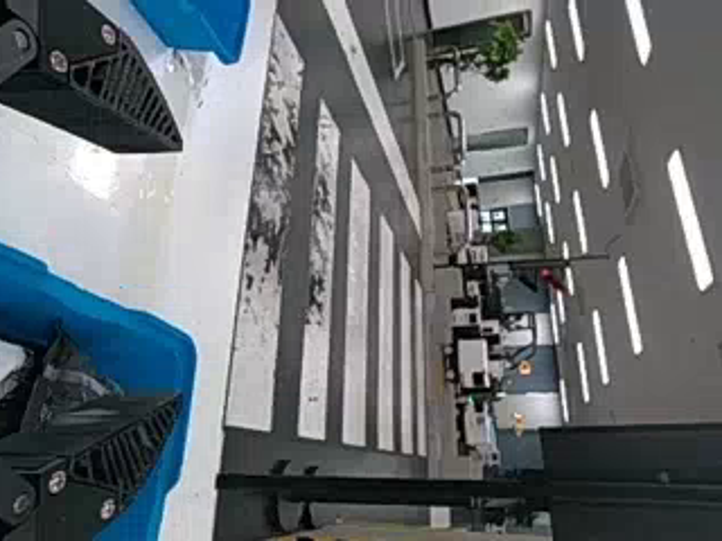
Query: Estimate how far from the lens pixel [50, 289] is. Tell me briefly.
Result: The depth at pixel [50, 289] is 0.30 metres.
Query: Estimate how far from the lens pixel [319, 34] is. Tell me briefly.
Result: The depth at pixel [319, 34] is 3.54 metres.
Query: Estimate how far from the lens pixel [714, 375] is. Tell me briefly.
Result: The depth at pixel [714, 375] is 4.04 metres.
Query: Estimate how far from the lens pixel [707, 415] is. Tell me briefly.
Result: The depth at pixel [707, 415] is 4.22 metres.
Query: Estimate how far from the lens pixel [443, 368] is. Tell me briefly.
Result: The depth at pixel [443, 368] is 7.71 metres.
